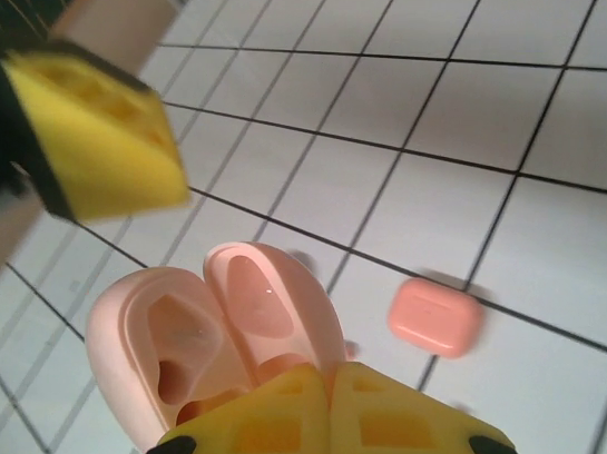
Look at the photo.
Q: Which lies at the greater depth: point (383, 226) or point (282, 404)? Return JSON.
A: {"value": "point (383, 226)"}
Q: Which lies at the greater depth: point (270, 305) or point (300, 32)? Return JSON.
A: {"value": "point (300, 32)"}
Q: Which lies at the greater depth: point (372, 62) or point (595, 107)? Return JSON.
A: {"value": "point (372, 62)"}
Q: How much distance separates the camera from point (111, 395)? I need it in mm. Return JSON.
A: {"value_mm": 84}
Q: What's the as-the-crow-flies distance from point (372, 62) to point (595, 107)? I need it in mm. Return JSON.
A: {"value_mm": 213}
